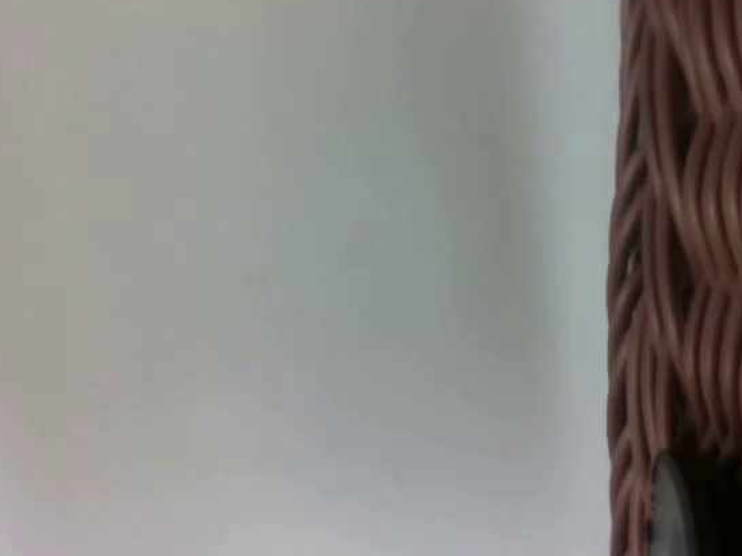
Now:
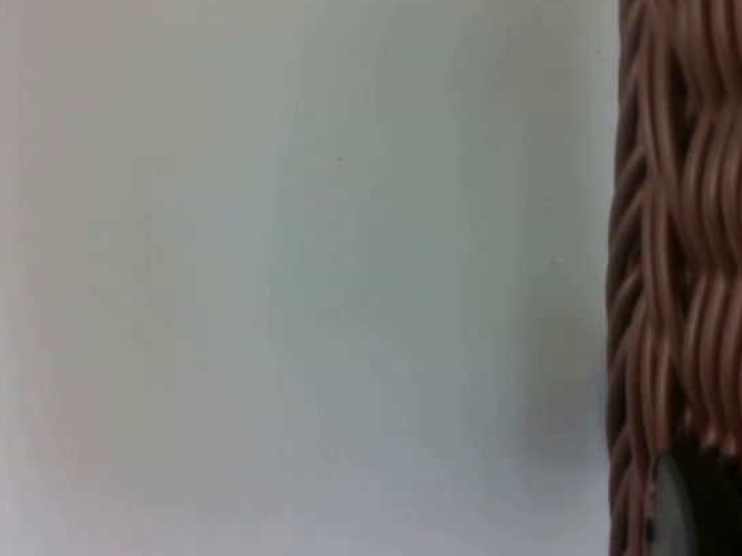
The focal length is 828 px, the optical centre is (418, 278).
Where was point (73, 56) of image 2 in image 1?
out of view
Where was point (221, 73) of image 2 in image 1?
out of view
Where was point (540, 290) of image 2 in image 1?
out of view
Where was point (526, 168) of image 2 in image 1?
out of view
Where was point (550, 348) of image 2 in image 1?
out of view
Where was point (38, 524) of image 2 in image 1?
out of view
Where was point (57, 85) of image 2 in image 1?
out of view
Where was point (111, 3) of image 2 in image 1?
out of view
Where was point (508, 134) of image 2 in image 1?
out of view
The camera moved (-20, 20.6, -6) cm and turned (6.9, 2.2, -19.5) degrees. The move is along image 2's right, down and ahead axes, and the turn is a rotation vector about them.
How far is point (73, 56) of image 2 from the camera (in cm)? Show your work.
Match in image 1: out of view, so can't triangulate
Depth ≈ 24.6 cm
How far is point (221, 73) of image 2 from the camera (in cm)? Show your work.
Match in image 1: out of view, so can't triangulate
Depth ≈ 26.5 cm
